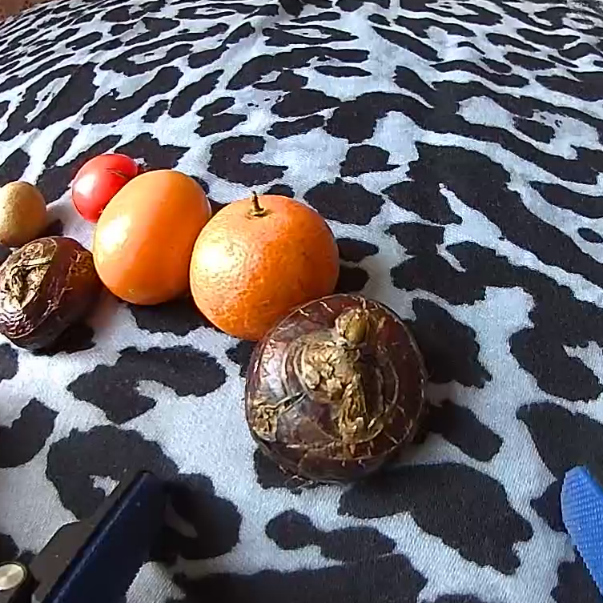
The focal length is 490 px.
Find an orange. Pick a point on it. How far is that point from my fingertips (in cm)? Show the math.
Where the fingertips would meet: at (365, 466), depth ≈ 12.9 cm
Orange: at (265, 255), depth ≈ 11.4 cm
Forward = object depth - fingertip depth = 11.4 - 12.9 = -1.5 cm
Right of the fingertips ≈ -2.4 cm
Down from the fingertips ≈ -5.4 cm
Total distance = √(forward² + right² + down²) = √((-1.5)² + (-2.4)² + (-5.4)²) = 6.1 cm
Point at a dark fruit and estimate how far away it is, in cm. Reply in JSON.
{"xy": [335, 382], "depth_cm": 9.9}
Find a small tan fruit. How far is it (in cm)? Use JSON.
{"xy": [20, 215], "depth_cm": 15.3}
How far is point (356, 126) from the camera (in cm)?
19.2
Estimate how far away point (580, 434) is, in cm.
11.6
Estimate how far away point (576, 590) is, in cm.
9.4
